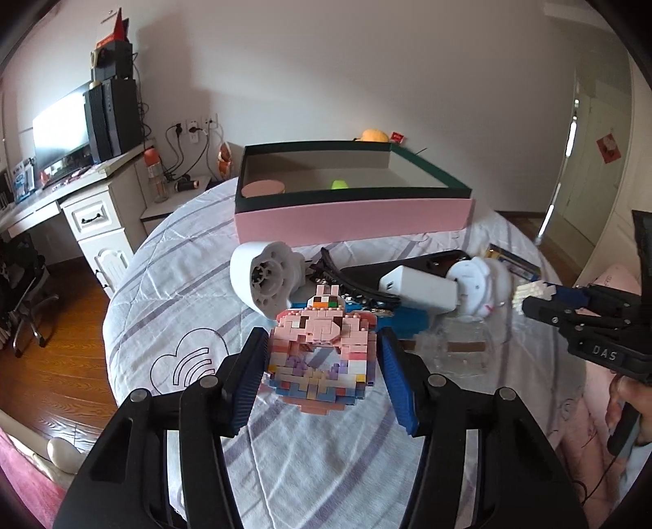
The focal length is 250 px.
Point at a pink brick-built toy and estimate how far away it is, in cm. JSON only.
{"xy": [322, 324], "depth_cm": 11.0}
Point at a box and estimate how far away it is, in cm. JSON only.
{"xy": [397, 193], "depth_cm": 24.5}
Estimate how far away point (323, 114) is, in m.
1.175
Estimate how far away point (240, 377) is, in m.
0.076
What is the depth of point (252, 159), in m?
0.392
